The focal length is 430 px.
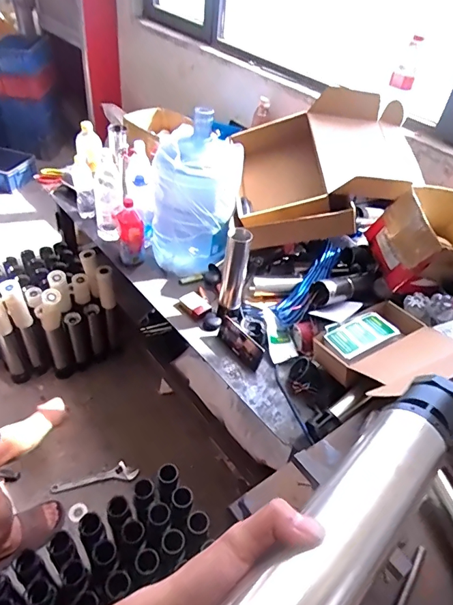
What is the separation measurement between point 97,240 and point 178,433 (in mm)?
794

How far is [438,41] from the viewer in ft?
5.033

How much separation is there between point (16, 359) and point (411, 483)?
5.657 ft

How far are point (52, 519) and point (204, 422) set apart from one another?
1.984 ft

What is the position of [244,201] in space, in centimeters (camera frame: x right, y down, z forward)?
(6.1, -33.7, 144.4)

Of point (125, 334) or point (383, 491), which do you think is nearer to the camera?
point (383, 491)

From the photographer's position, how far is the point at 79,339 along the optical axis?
174.2cm

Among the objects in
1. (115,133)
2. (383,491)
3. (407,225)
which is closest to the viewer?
(383,491)

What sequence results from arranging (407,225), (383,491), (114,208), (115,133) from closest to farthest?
(383,491), (407,225), (114,208), (115,133)

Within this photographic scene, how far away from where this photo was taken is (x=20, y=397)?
1.681 metres

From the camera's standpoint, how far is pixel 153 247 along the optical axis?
4.823ft

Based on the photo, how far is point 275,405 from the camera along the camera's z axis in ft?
3.562

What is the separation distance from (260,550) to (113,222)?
4.481ft

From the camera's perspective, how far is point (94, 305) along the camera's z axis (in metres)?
1.723

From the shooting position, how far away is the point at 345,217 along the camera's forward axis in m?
1.235

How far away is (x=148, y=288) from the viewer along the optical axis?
1.369 metres

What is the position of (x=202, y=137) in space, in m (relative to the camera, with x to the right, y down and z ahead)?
(-0.071, -0.494, 1.293)

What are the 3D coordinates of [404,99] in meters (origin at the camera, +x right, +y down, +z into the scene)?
(0.681, -0.774, 1.644)

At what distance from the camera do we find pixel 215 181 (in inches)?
49.02

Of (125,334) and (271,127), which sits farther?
(125,334)

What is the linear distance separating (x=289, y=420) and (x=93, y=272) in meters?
1.041

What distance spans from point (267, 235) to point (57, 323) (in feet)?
2.939

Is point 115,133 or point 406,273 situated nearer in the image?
point 406,273
